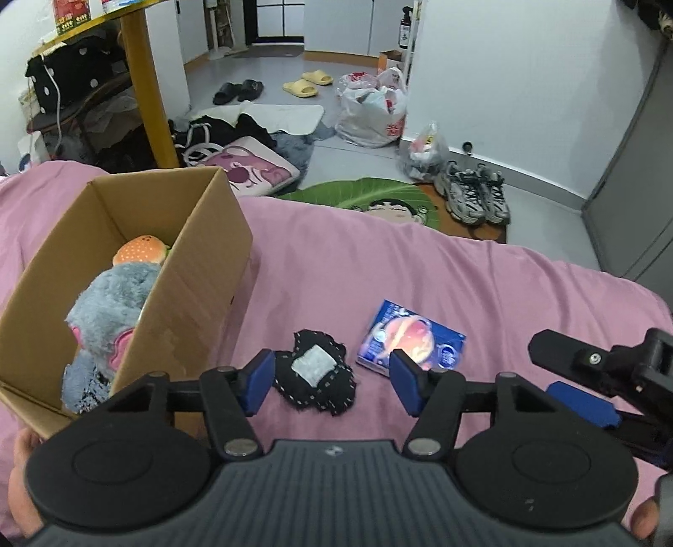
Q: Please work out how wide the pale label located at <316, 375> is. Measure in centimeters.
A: The breadth of the pale label located at <316, 375> is about 2.3 cm.
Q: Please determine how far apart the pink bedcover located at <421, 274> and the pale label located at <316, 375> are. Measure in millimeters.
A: A string stretched from the pink bedcover located at <421, 274> to the pale label located at <316, 375> would measure 131 mm.
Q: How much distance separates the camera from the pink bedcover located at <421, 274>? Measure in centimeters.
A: Relative to the camera, the pink bedcover located at <421, 274> sits at a depth of 26.7 cm.
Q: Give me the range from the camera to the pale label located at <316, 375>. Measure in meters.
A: The distance between the lens and the pale label located at <316, 375> is 0.199 m.
